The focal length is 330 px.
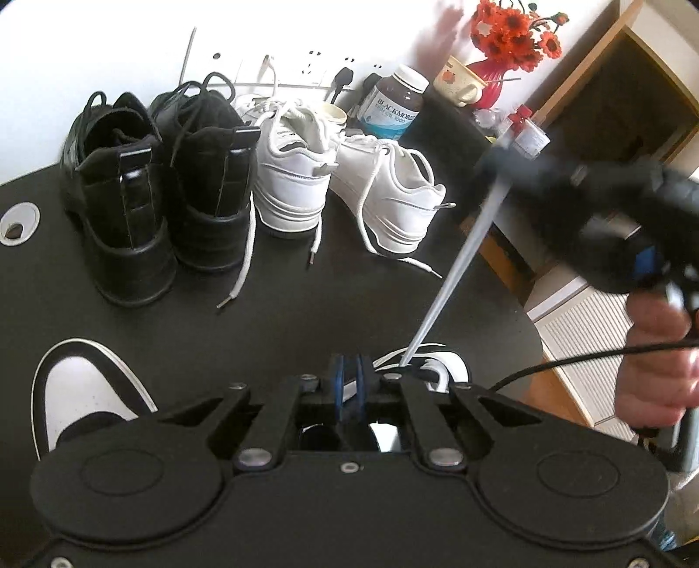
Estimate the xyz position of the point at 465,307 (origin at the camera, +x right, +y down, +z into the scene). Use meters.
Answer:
(0.177, 0.037, 0.478)

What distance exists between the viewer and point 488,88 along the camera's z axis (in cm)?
59.8

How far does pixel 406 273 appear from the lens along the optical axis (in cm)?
45.4

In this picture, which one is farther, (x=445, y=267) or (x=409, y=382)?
(x=445, y=267)

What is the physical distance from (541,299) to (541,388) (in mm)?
559

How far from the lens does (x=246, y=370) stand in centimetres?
27.7

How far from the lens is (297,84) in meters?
0.484

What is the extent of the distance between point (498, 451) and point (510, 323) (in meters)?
0.525

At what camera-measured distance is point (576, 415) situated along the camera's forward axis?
65.80 inches

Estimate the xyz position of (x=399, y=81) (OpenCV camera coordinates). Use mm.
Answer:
(93, -376, 518)

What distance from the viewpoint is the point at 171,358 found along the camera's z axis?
0.247 m

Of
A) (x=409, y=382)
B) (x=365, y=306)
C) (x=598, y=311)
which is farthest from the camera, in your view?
(x=598, y=311)

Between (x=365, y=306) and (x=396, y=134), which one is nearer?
(x=365, y=306)

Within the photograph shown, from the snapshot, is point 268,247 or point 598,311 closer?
point 268,247

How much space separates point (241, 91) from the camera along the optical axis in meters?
0.421

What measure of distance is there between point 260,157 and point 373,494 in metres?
0.337

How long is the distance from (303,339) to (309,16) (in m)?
0.469

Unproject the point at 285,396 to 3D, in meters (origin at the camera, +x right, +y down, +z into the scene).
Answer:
(-0.018, 0.032, 0.088)

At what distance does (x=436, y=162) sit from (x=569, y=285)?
1516 mm

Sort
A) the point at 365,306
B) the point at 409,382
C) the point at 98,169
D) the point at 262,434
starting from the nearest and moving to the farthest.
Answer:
the point at 262,434 → the point at 409,382 → the point at 98,169 → the point at 365,306

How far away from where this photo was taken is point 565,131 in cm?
201.5

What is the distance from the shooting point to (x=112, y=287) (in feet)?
0.756

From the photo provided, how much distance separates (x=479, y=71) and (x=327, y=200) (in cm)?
51.8
